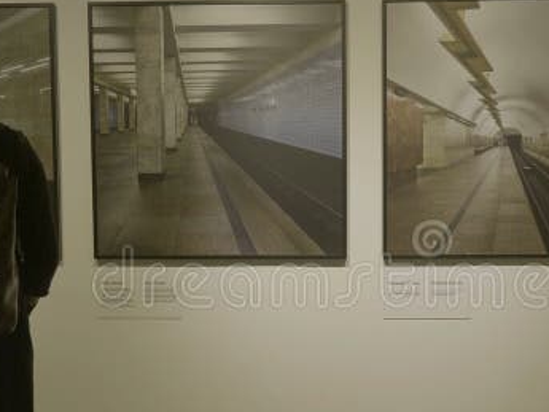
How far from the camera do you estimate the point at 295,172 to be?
4.53 meters

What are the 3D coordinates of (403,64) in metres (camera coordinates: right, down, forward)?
(0.59, -0.64, 4.45)

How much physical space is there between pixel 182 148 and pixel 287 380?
3.94ft

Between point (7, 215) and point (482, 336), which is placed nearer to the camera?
point (7, 215)

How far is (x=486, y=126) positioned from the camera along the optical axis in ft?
14.5

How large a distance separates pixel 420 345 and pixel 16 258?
240 centimetres

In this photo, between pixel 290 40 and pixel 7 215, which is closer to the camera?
pixel 7 215

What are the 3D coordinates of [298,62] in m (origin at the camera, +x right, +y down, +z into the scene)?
(0.11, -0.65, 4.50)

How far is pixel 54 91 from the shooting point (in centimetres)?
465

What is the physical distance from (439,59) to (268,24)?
797 mm

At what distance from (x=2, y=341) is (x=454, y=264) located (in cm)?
247

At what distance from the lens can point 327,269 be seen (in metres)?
4.57

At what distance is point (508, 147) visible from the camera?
4.42m

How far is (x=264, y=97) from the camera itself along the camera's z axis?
4.52 m

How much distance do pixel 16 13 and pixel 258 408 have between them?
2155 mm

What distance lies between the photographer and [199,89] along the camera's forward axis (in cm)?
456

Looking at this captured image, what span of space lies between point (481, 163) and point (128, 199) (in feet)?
5.41

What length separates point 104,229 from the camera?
15.2 ft

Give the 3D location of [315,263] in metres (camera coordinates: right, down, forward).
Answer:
(0.20, 0.27, 4.57)

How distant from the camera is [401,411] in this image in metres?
4.55
